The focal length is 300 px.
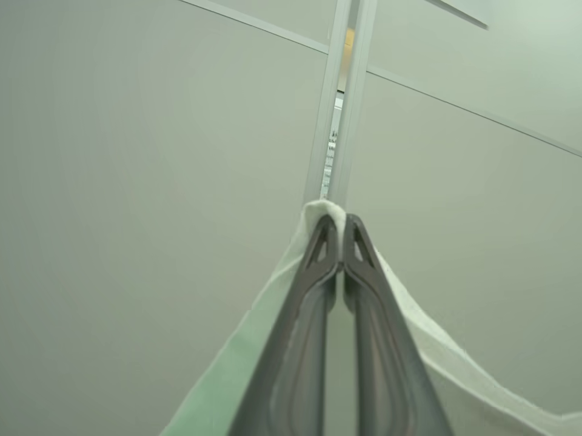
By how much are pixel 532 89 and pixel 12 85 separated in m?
1.041

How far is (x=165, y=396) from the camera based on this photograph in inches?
19.25

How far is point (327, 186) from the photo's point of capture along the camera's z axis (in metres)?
0.546

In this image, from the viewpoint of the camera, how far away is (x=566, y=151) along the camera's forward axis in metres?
0.693

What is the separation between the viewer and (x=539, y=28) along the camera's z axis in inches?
26.15

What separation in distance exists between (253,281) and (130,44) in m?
0.423

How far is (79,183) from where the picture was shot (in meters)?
0.461

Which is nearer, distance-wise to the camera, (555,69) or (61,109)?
(61,109)

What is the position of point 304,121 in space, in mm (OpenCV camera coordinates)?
(24, -175, 531)

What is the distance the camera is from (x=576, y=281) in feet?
2.338

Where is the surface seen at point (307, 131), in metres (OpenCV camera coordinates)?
(0.030, -0.158, 0.533)

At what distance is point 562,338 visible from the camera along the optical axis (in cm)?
70.3

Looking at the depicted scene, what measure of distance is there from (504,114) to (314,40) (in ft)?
1.590

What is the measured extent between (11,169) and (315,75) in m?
0.486

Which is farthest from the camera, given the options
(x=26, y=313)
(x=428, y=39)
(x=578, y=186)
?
(x=578, y=186)

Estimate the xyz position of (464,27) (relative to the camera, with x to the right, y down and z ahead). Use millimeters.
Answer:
(392, -437, 606)

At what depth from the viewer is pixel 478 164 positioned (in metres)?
0.623

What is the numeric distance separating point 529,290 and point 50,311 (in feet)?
3.171

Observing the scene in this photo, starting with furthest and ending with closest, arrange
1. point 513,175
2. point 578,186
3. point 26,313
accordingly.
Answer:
point 578,186
point 513,175
point 26,313

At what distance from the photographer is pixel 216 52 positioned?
1.626ft

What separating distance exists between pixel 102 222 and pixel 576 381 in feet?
3.958

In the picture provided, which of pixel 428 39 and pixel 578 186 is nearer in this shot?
pixel 428 39

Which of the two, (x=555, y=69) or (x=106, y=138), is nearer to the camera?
(x=106, y=138)
